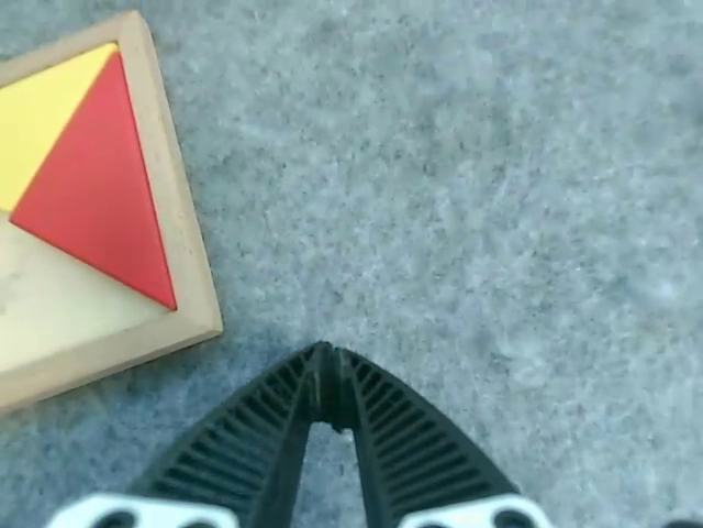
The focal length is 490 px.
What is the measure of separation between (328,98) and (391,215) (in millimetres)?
46

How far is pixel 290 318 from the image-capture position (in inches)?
5.88

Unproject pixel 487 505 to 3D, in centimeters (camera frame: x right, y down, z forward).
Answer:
(1.9, 3.7, 7.7)

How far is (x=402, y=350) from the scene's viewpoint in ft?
0.467

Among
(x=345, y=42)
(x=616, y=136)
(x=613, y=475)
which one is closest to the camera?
(x=613, y=475)

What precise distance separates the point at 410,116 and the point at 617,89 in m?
0.063

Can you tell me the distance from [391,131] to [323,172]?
2.5 cm

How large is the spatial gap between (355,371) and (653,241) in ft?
0.300

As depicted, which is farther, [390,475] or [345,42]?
[345,42]

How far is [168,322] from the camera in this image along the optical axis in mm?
145

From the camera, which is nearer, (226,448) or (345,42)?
(226,448)

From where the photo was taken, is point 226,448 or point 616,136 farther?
point 616,136

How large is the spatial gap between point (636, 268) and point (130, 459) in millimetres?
155

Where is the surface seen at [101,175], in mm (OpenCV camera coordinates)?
(-84, -28, 159)

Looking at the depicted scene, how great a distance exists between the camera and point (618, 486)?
12.6 cm

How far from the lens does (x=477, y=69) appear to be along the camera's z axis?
159mm

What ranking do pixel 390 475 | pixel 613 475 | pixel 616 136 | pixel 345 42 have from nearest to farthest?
pixel 390 475 → pixel 613 475 → pixel 616 136 → pixel 345 42

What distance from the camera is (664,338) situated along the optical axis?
0.133 m

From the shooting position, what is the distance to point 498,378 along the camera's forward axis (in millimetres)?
137

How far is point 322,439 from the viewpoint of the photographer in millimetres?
140

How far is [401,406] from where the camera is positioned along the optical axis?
0.104 m

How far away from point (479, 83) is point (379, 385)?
102 millimetres

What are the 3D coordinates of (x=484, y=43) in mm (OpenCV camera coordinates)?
(39, -71, 160)
